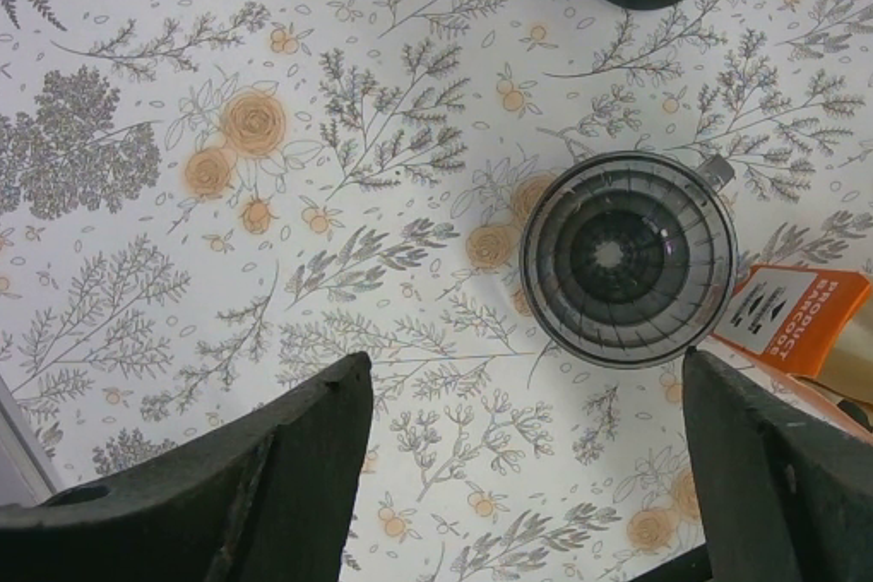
how far away is the filter from the camera in this shot
Report lengths in inches. Its depth is about 15.6 inches.
the filter broader than 7 inches Nope
